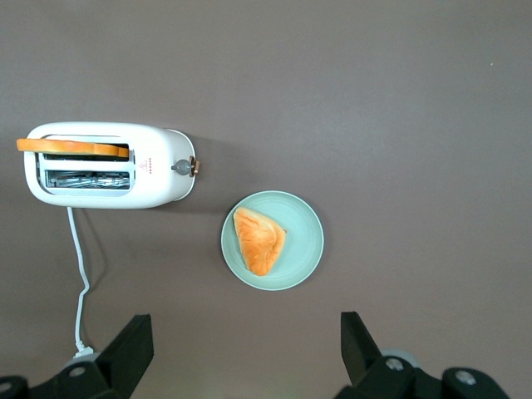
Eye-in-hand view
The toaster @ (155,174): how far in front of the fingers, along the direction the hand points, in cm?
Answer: Close to 33 cm.
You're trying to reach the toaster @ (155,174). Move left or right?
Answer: Left for the toaster @ (155,174).
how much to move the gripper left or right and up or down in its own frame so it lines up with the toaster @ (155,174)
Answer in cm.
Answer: Move the gripper 16 cm to the left and 5 cm up.
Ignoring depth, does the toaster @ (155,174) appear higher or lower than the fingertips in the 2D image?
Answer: In the 2D image, the toaster @ (155,174) appears higher than the fingertips.
